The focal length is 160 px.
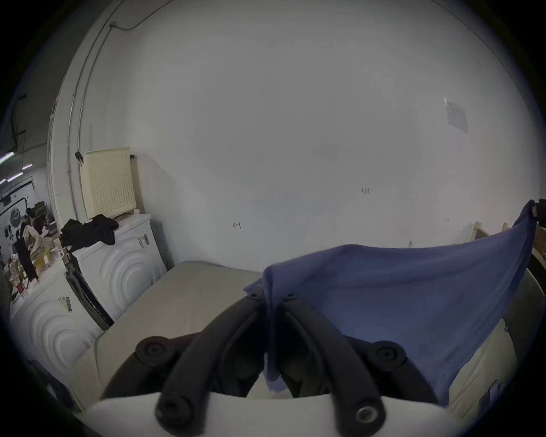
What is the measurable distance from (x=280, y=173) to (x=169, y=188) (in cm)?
71.1

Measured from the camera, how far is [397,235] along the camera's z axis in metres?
0.683

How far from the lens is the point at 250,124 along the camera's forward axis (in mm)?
669

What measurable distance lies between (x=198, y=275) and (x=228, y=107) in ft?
3.003

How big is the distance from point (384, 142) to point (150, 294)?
1379 mm

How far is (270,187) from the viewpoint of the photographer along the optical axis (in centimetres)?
75.2

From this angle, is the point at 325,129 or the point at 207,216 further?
the point at 207,216

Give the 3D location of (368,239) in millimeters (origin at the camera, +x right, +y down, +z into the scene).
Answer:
(486, 105, 727)

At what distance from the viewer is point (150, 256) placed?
2.744ft

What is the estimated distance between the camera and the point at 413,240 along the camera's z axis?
66.9 centimetres

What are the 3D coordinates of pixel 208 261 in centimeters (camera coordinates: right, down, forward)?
(-43.0, 28.0, 99.2)

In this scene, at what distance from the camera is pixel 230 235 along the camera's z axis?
2.909 ft

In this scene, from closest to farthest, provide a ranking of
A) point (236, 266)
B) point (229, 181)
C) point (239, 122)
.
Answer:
point (239, 122) < point (229, 181) < point (236, 266)

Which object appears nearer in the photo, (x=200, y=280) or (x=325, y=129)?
(x=325, y=129)

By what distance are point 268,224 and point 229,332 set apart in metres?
0.756

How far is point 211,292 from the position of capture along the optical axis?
0.715 metres

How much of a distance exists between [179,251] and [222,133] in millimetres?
858

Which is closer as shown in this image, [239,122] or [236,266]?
[239,122]

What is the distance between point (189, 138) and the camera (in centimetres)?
75.0

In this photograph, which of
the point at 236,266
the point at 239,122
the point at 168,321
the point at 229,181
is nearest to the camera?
the point at 168,321

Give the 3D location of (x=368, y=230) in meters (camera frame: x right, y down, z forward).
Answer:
(0.472, 0.056, 0.713)

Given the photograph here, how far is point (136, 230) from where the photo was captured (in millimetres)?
741

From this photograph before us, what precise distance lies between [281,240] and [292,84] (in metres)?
0.776
